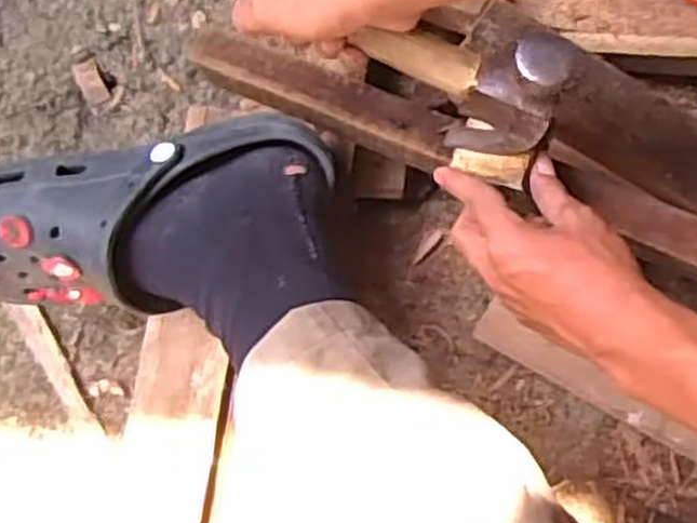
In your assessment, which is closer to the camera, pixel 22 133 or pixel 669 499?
pixel 669 499

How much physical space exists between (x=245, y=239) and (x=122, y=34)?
1.055 ft

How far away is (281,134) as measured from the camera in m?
0.543

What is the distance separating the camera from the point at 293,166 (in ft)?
1.749

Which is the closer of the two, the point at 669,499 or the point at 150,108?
the point at 669,499

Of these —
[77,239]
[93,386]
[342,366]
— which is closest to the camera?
[342,366]

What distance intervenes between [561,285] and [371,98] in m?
0.197

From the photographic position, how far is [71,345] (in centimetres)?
68.1

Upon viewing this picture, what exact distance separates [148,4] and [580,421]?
0.504 m

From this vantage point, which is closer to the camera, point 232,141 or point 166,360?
point 232,141

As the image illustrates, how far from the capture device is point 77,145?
726 millimetres

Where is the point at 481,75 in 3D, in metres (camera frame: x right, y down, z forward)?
(0.073, -0.103, 0.447)

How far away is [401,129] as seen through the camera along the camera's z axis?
0.548 m

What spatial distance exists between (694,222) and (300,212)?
9.98 inches

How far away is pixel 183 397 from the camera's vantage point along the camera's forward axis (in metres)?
0.602

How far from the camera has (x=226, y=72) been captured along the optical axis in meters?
0.571

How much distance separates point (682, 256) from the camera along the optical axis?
1.709ft

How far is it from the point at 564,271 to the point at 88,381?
1.305 feet

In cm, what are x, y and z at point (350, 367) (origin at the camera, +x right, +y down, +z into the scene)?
(0.2, 5.3, 43.2)

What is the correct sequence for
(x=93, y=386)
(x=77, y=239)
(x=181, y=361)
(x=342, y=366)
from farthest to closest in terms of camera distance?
(x=93, y=386), (x=181, y=361), (x=77, y=239), (x=342, y=366)

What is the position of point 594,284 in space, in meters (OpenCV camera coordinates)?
(0.130, 0.012, 0.429)

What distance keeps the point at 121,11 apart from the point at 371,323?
0.423 metres

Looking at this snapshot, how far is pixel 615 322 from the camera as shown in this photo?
416mm
